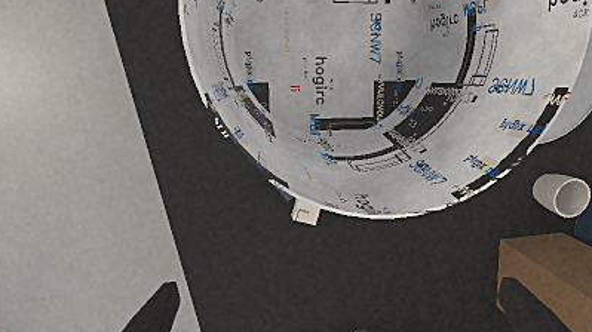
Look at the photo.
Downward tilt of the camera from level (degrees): 77
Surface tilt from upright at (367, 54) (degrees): 90
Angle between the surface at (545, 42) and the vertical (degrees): 6
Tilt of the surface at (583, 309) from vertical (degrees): 0
